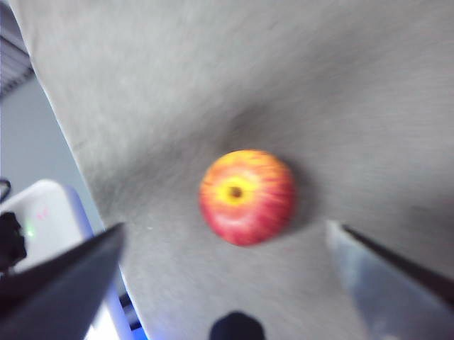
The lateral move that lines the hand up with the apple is 0.012 m to the right.
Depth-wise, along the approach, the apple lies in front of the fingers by 0.095 m.
